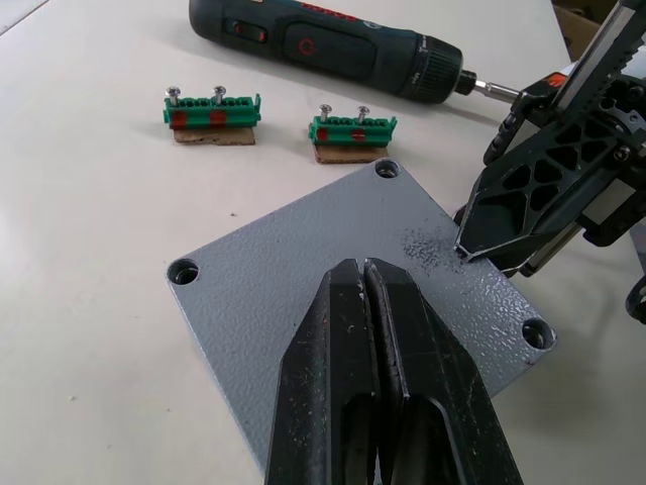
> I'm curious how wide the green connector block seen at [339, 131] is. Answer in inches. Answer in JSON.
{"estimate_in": 0.6}
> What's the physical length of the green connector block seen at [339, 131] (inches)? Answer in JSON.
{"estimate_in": 1.8}
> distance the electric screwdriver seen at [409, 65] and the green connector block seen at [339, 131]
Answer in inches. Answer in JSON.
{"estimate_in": 2.8}
